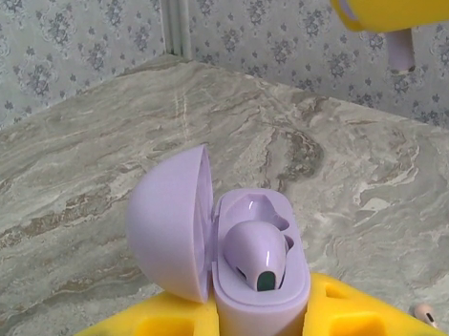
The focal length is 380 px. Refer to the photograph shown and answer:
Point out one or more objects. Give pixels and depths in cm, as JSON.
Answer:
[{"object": "open lilac charging case", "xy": [251, 312], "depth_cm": 7.2}]

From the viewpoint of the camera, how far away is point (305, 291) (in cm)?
7.4

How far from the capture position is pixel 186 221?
7.3cm

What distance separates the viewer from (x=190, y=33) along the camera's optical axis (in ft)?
2.633

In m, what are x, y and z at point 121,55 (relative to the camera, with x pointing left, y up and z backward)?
(0.193, 0.212, -0.713)

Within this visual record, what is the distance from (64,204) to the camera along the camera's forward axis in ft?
1.384

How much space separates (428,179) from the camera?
1.493 feet

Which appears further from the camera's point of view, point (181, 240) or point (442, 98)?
point (442, 98)

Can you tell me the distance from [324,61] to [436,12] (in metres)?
0.637

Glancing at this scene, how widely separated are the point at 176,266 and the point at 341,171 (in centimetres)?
42.6

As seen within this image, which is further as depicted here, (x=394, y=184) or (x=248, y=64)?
(x=248, y=64)

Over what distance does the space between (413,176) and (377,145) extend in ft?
0.240

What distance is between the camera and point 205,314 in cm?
7.3

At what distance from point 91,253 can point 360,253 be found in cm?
26.2

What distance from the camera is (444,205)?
417 millimetres

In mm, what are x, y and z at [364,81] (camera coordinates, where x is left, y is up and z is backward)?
(-244, 150, -634)

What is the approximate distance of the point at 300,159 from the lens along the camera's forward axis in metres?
0.487

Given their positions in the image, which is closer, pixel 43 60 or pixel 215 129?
pixel 215 129
